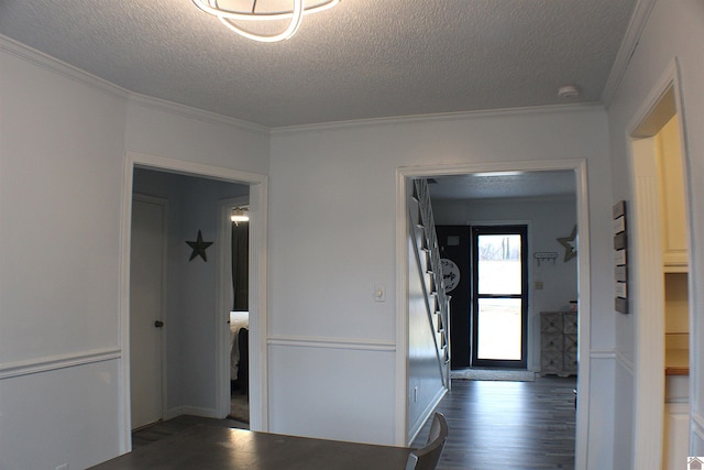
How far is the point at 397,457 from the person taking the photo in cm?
189

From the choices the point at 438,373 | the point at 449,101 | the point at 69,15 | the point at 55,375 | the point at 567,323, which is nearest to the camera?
the point at 69,15

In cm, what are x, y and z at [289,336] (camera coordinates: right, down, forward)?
(-46, 75, 402)

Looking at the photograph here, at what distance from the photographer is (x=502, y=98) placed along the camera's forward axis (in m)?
3.32

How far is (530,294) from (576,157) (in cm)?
458

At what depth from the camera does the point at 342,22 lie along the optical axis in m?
2.29

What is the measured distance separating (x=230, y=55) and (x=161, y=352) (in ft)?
10.2

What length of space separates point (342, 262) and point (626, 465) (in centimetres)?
209

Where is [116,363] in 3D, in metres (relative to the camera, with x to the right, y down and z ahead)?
(-1.33, 0.72, 3.07)

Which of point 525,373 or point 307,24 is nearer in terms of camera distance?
point 307,24

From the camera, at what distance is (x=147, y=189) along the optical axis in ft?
15.6

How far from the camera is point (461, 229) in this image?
7.83 metres

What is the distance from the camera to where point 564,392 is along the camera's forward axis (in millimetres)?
6270

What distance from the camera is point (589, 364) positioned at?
332cm

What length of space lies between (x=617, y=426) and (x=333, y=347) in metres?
1.84

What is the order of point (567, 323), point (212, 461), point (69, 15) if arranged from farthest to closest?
point (567, 323)
point (69, 15)
point (212, 461)

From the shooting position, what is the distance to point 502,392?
6211 mm

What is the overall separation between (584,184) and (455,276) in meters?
4.48

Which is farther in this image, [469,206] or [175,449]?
[469,206]

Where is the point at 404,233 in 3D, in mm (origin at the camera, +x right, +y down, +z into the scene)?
(362, -8, 3773)

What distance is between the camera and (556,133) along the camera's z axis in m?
3.49

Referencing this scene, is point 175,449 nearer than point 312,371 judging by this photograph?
Yes

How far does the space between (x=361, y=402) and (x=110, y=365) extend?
1.67 metres
